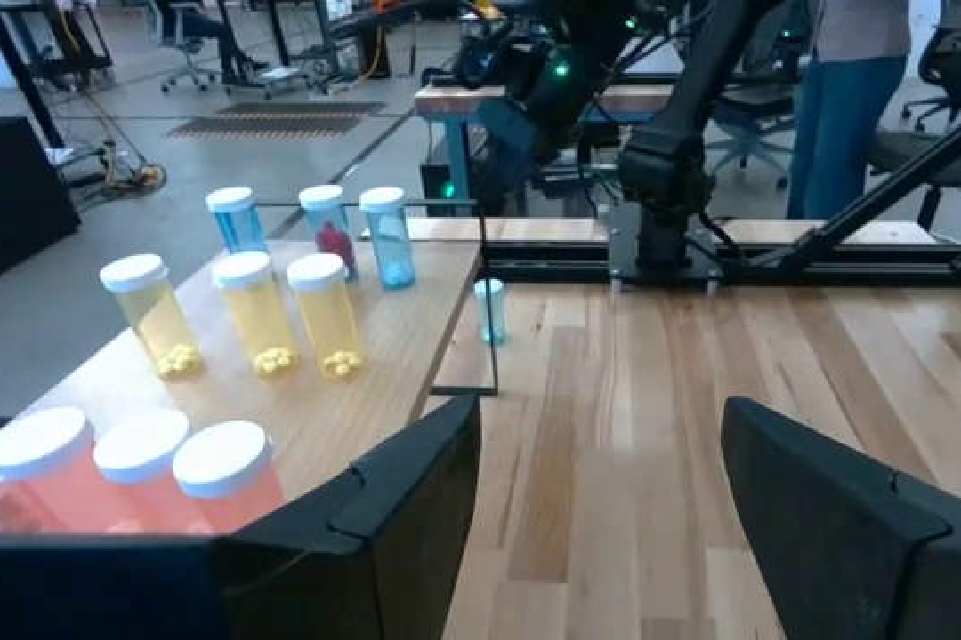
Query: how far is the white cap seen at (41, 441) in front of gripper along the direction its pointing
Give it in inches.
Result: 2.4 inches.
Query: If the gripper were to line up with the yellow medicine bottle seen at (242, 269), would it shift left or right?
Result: Left.
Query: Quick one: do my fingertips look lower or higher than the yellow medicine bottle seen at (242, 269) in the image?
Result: Lower.
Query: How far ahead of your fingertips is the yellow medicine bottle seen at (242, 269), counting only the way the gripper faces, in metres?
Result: 0.174 metres.
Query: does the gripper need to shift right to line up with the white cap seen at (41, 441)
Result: No.
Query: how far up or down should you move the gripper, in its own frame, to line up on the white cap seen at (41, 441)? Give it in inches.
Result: Down by 1.6 inches.
